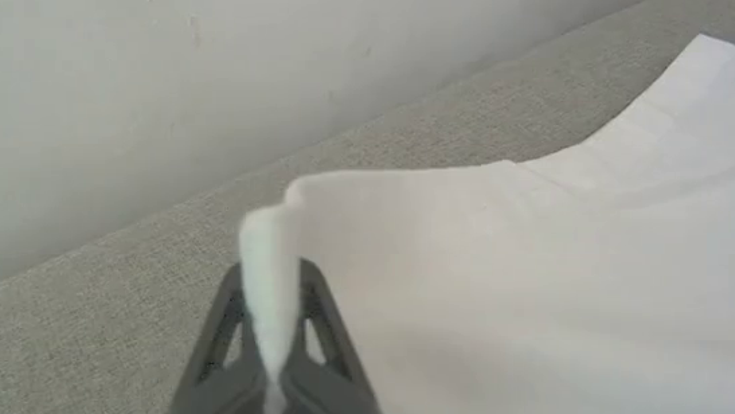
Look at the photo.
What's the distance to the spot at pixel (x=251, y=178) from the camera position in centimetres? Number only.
30
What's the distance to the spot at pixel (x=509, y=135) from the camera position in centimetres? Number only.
33
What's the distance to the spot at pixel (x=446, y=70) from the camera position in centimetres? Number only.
49
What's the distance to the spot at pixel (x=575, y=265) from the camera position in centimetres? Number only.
26
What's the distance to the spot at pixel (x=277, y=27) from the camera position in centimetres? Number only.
37
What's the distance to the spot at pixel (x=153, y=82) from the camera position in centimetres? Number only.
35
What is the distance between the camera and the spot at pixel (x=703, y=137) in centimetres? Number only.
33
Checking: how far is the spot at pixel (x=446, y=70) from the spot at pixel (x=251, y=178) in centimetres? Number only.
23
